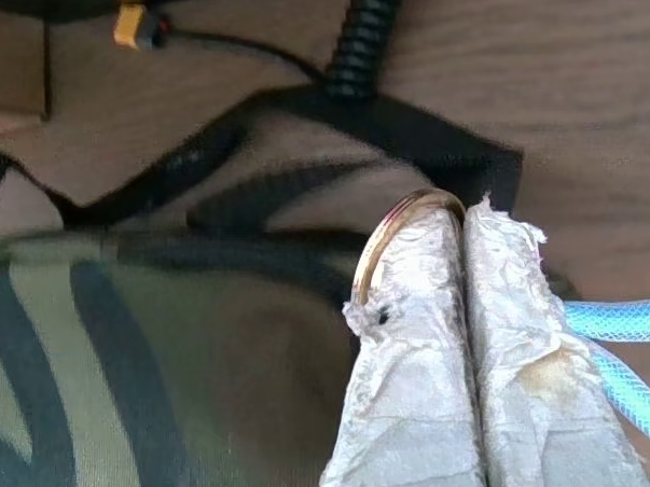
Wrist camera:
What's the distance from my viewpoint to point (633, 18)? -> 27.5 cm.
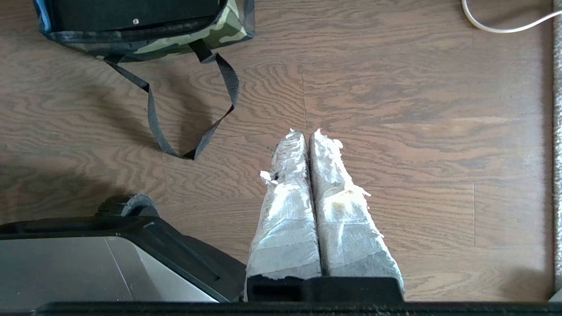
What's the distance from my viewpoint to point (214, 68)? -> 56.9 cm.
